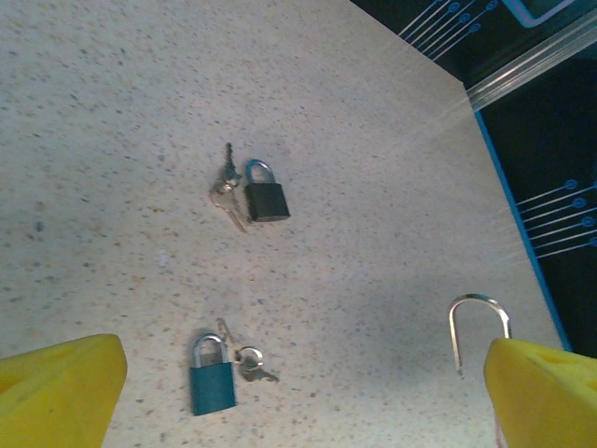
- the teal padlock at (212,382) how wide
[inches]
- Approximately 0.9 inches.
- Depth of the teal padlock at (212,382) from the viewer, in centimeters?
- Approximately 20.0 centimeters.
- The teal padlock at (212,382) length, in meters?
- Approximately 0.042 meters.
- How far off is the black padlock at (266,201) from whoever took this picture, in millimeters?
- Approximately 274 millimeters.
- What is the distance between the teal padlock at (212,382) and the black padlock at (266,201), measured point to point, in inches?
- Approximately 5.1 inches.
